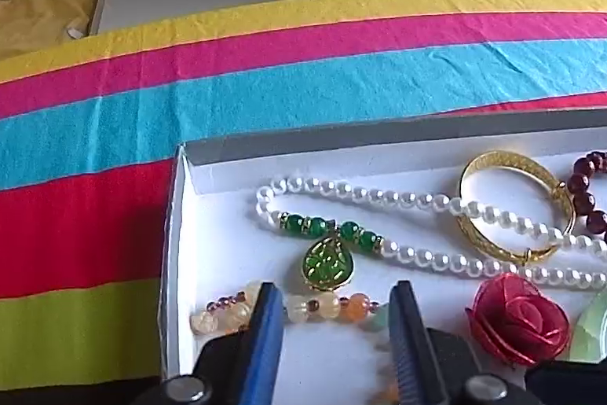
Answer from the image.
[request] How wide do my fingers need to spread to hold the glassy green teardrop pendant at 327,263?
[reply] ~0.8 inches.
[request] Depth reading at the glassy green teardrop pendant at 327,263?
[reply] ~7.3 inches.
